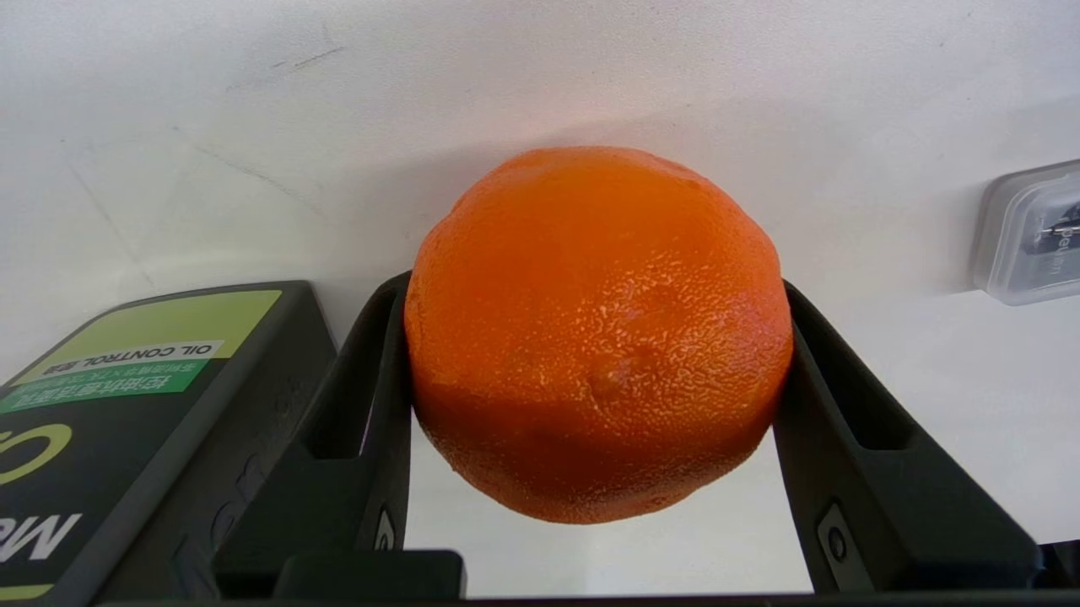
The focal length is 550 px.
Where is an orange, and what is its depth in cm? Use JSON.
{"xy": [598, 334], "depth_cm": 8.0}
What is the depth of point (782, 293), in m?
0.09
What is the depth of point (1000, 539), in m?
0.07
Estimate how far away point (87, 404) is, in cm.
11.1
